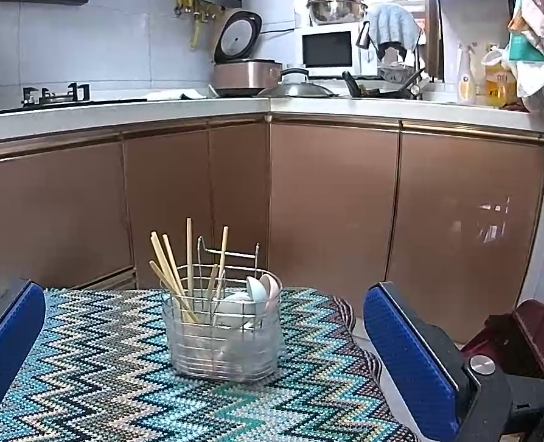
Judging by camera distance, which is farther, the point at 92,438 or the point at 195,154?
the point at 195,154

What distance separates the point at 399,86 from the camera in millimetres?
1425

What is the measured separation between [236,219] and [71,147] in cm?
61.7

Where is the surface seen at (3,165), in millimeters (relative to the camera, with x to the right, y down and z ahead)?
(-465, -87, 528)

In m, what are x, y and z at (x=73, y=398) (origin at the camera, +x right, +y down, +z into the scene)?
(-0.233, 0.232, 0.386)

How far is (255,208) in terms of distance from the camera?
4.159 ft

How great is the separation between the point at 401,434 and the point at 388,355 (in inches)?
13.46

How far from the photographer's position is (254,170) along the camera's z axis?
3.993 ft

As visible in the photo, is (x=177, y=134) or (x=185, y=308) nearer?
(x=185, y=308)

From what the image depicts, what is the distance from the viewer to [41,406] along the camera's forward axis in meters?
0.36

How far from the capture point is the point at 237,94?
5.187 feet

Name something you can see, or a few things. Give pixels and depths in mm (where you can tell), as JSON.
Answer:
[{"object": "rice cooker", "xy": [245, 64], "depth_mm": 1536}, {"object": "white counter", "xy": [50, 119], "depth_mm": 585}, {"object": "wire utensil holder", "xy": [224, 332]}]

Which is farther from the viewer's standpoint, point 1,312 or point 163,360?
point 163,360

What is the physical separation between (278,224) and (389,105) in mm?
569

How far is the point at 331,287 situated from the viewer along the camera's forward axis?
1.29 m

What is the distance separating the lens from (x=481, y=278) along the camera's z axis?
1.00 metres

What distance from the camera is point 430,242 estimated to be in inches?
41.77

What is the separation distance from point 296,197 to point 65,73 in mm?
921
